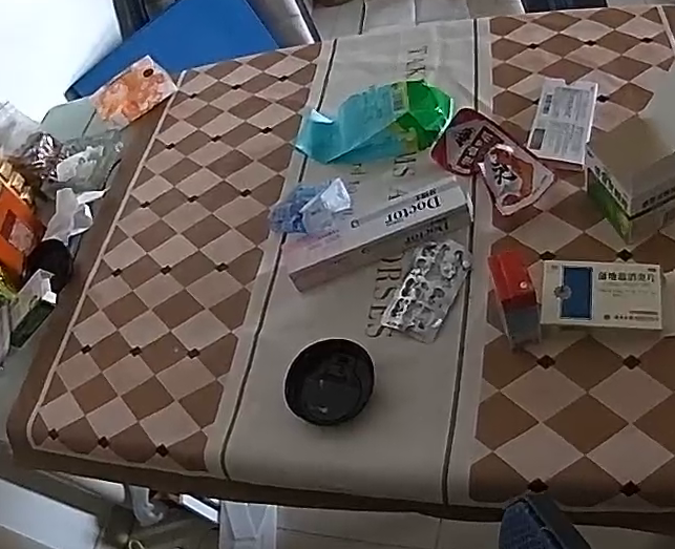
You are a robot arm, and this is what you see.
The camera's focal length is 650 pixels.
How do the spot at pixel (329, 149) and the spot at pixel (462, 378) compare, which is closer to the camera?
Answer: The spot at pixel (462, 378)
The spot at pixel (30, 196) to the spot at pixel (568, 426), how far?
Answer: 32.6in
From the camera's point of view, how much farther is the spot at pixel (30, 196) than the spot at pixel (568, 426)?
Answer: 16.2in
